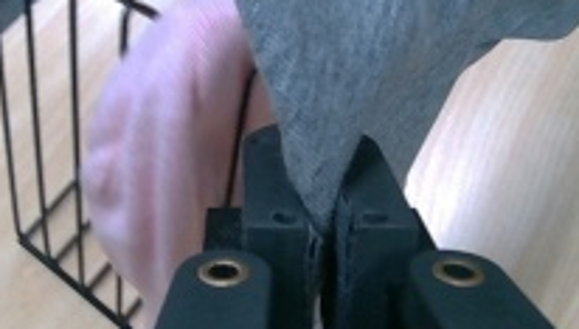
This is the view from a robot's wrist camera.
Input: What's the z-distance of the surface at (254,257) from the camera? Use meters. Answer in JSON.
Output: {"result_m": 0.08}
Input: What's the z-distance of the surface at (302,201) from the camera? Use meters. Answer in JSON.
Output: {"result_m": 0.09}
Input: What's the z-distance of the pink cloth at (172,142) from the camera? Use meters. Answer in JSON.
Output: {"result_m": 0.20}
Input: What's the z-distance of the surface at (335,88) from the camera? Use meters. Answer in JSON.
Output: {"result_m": 0.09}
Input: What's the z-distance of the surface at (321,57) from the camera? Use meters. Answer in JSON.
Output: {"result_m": 0.09}
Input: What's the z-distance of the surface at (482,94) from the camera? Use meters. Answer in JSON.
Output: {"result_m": 0.41}
